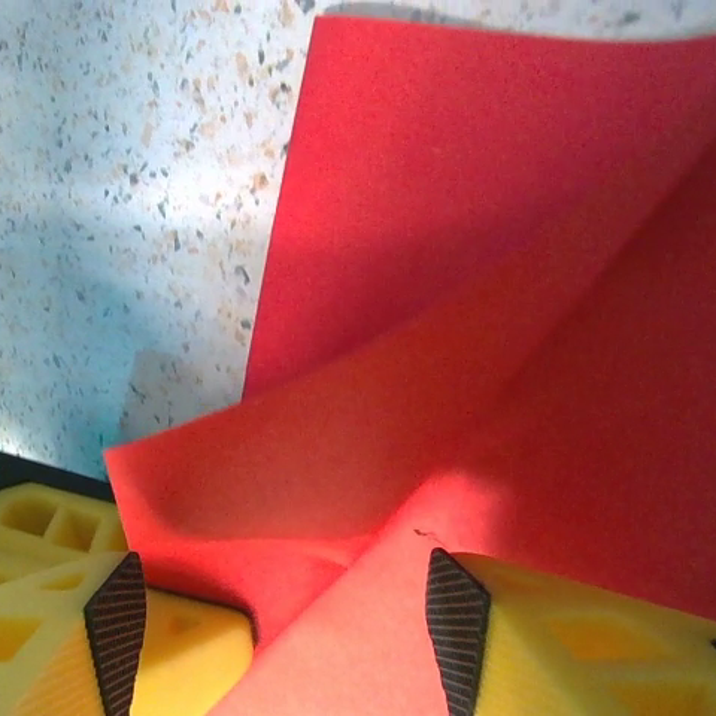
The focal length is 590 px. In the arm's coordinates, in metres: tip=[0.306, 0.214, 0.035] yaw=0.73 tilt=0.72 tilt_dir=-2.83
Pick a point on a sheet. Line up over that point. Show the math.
Sheet: at (470, 375)
Where the gripper would land: (364, 527)
Error right in the picture ~ 0.018 m
Error up in the picture ~ 0.031 m
Picture right, in the arm's axes = (cos(yaw), sin(yaw)) = (cos(0.73), sin(0.73)) = (0.745, 0.667)
Picture up, in the arm's axes = (-sin(yaw), cos(yaw)) = (-0.667, 0.745)
Move = error right * picture right + error up * picture up = 0.018 * (0.745, 0.667) + 0.031 * (-0.667, 0.745) = (-0.007, 0.035) m
Goal = tip + move = (0.306, 0.214) + (-0.007, 0.035) = (0.299, 0.249) m
Length of the move = sqrt((-0.007)**2 + 0.035**2) = 0.036 m
Already lined up (within 0.02 m)? 0.036 >= 0.02, so no
